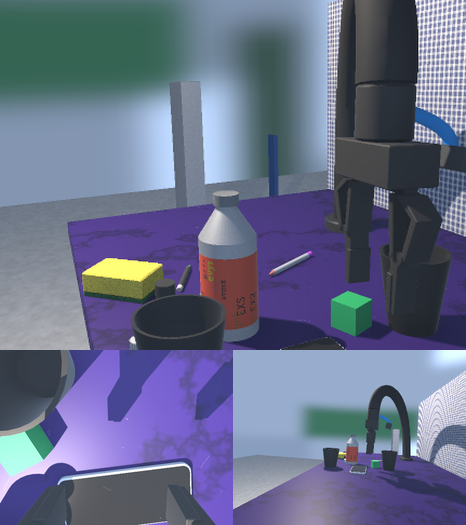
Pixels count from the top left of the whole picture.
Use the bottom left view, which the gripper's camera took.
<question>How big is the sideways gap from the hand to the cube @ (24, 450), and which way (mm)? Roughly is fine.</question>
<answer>80 left</answer>
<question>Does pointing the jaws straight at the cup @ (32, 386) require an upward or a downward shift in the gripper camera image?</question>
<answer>up</answer>
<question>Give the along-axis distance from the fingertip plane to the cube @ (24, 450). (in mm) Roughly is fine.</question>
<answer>44</answer>
